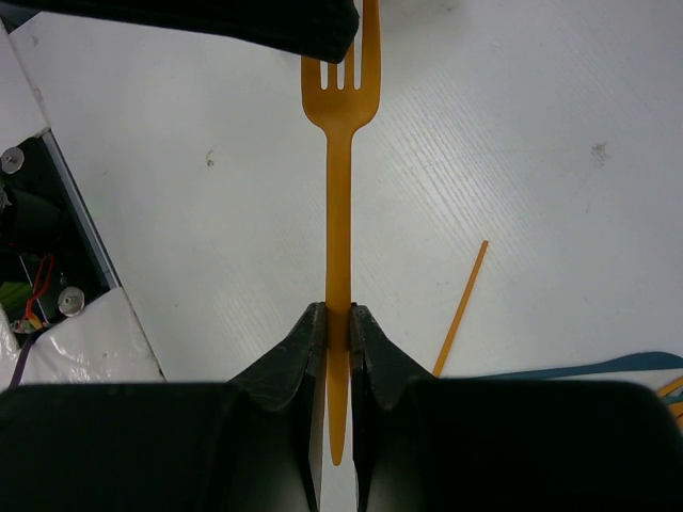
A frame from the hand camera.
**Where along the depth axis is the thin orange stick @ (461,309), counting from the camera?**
About 35.3 cm.

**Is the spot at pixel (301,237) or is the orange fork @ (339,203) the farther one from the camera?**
The spot at pixel (301,237).

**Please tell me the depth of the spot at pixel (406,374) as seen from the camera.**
About 8.3 cm.

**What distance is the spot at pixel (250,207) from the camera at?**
About 40.2 cm.

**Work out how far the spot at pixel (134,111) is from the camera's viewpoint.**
About 44.1 cm.

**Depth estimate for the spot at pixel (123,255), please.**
About 41.9 cm.

